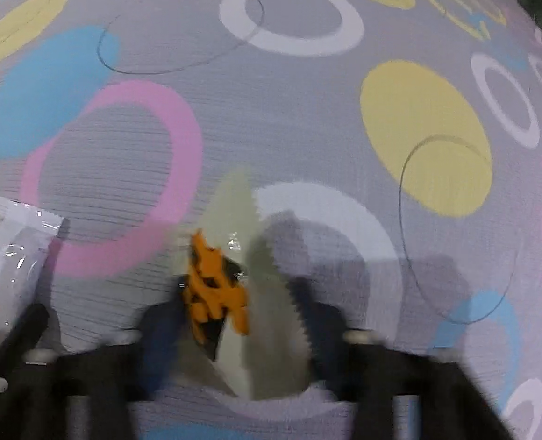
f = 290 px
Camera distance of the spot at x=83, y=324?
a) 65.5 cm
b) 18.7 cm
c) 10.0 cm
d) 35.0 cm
c

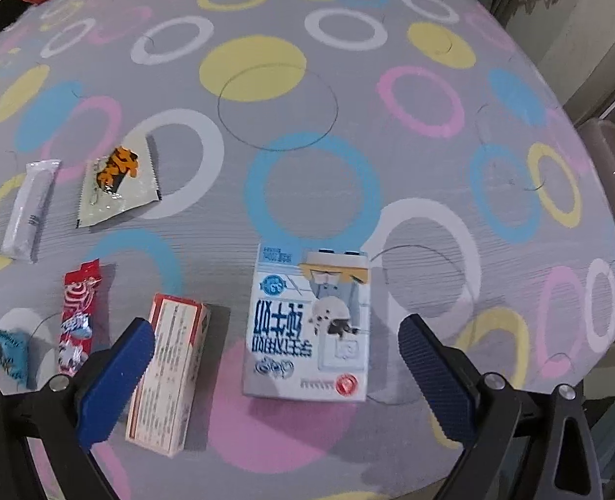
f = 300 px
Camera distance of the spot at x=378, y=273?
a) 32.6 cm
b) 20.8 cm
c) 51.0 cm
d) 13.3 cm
b

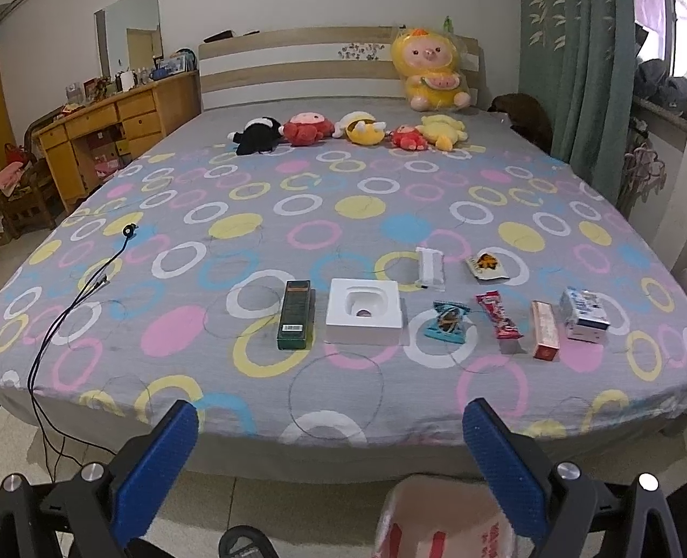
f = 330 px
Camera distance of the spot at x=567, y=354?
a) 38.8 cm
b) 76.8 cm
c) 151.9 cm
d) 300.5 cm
a

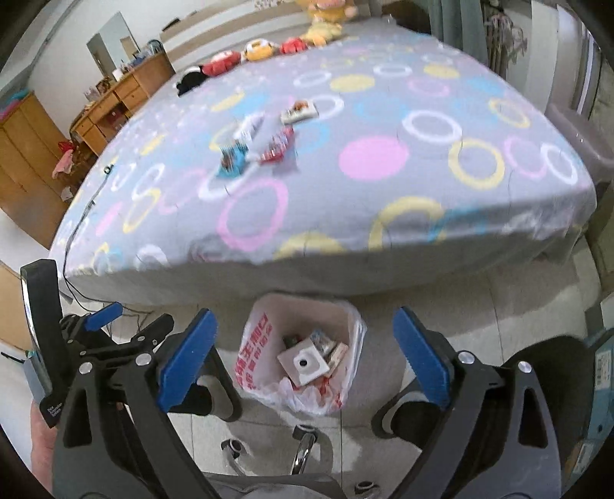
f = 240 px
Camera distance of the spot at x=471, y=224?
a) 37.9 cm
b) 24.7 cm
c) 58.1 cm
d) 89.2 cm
b

